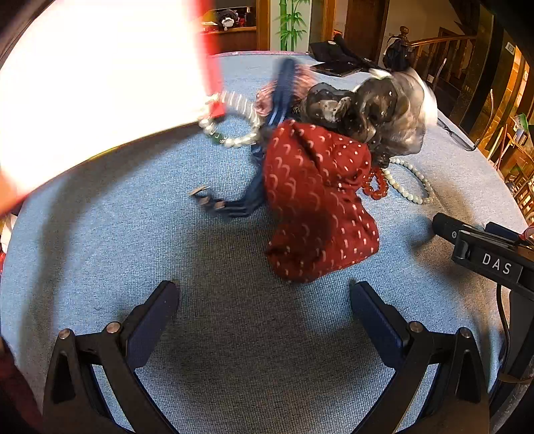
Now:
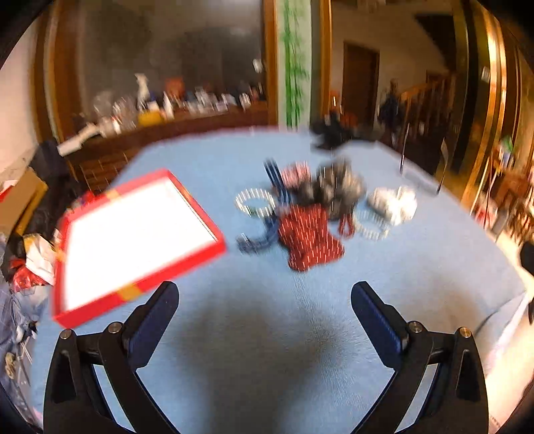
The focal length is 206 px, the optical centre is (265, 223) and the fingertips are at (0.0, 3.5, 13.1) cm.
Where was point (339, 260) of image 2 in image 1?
[366, 260]
